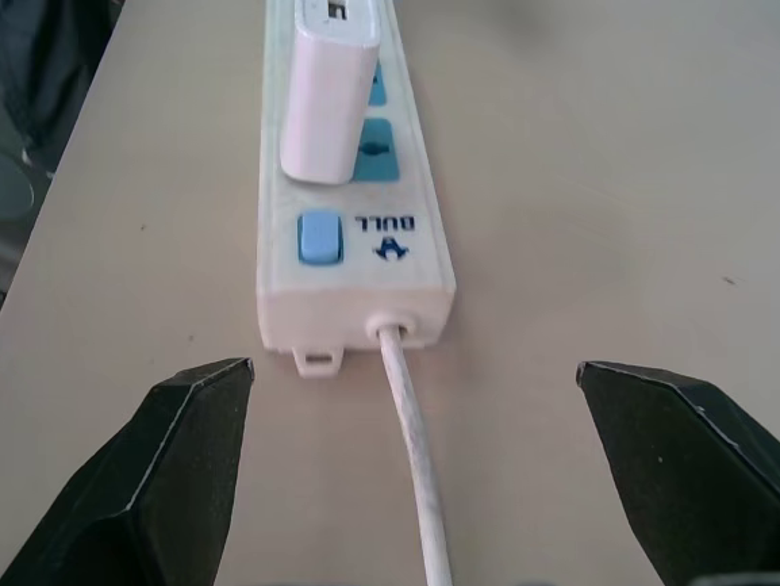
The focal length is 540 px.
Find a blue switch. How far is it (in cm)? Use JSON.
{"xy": [318, 237], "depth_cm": 15.4}
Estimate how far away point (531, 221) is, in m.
0.225
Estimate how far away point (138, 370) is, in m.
0.167
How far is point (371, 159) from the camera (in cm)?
17.9
